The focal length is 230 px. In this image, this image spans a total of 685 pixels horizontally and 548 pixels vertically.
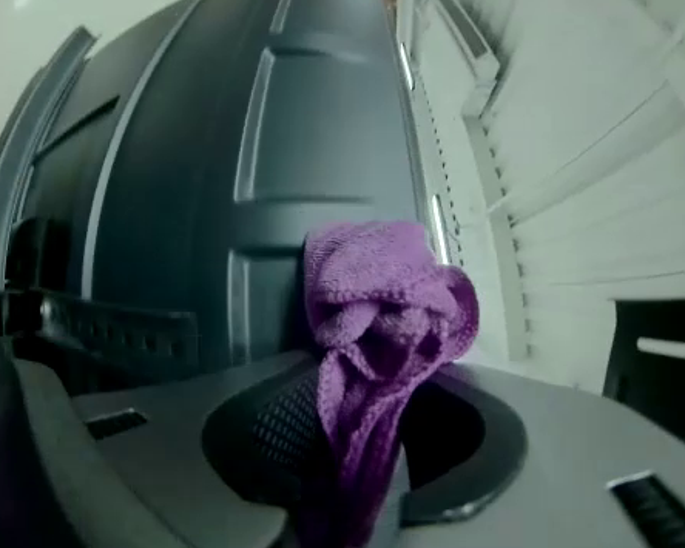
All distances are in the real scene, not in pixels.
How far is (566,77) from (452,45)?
121.8 centimetres

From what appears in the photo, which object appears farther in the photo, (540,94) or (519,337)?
(519,337)

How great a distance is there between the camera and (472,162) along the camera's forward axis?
1.772 meters

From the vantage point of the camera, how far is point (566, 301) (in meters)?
1.109

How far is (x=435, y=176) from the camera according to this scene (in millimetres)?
2722

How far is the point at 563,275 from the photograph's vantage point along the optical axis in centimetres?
111.3

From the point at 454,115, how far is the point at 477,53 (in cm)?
76.5

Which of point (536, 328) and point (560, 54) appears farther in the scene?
point (536, 328)

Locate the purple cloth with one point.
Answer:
(375, 338)

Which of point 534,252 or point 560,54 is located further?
point 534,252

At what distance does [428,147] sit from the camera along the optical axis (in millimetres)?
2751

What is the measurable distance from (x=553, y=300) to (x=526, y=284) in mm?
311

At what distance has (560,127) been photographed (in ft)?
2.783

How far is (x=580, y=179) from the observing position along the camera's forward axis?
0.829 meters

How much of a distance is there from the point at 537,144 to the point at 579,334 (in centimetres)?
128.2

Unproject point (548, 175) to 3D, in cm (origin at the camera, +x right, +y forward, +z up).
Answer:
(133.3, 107.9, 60.1)

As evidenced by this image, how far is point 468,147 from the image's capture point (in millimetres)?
1782

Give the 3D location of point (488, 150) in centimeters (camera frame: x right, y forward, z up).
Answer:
(133.3, 169.1, 110.8)
